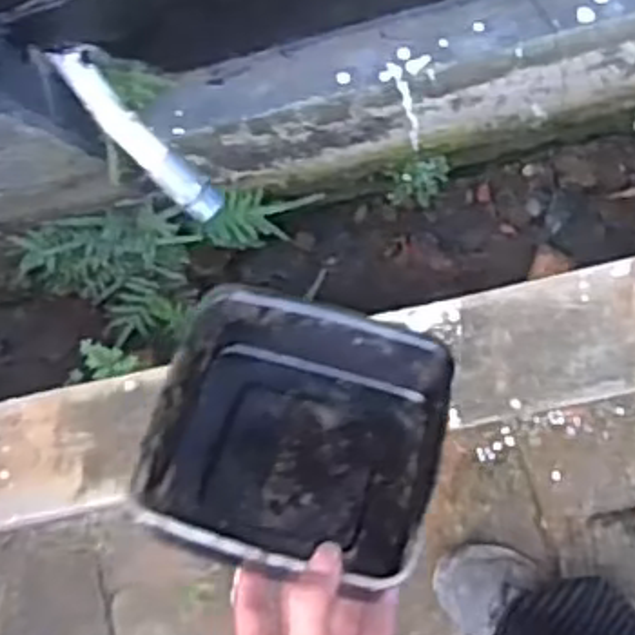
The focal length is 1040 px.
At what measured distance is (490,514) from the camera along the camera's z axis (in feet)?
4.093

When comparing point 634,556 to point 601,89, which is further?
point 601,89

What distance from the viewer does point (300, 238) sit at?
172.7 centimetres

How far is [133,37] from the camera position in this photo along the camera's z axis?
1.054 metres

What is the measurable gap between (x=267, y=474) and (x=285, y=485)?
1.4 cm

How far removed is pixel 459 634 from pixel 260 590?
0.741 m

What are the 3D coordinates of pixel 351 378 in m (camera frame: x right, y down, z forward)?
(0.021, 0.038, 0.666)

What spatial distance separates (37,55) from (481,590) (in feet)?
2.467

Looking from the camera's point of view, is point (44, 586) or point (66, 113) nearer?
point (66, 113)

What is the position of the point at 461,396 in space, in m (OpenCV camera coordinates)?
(0.149, 0.080, 1.083)

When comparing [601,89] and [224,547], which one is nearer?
[224,547]

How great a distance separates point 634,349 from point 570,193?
666mm

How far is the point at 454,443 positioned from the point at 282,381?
0.627 m

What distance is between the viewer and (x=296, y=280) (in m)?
1.750

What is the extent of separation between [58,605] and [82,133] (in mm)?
611

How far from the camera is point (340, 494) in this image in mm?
619

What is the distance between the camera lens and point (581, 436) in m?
1.229

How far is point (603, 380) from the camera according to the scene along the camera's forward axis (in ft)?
3.499

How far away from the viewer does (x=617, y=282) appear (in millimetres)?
1065

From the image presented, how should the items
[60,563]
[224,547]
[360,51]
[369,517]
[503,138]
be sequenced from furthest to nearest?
1. [503,138]
2. [60,563]
3. [360,51]
4. [369,517]
5. [224,547]

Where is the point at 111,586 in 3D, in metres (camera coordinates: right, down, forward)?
(-0.255, 0.331, 1.324)

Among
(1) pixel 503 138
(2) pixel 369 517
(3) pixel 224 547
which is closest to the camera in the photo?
(3) pixel 224 547

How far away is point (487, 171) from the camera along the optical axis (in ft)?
5.493
